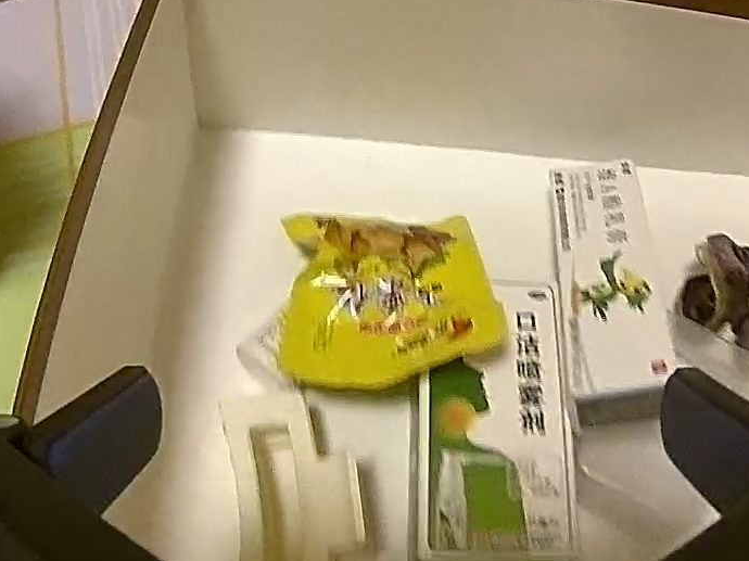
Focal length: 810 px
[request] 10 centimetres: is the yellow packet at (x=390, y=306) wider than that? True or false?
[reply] false
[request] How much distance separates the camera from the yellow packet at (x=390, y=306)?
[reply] roughly 0.299 metres
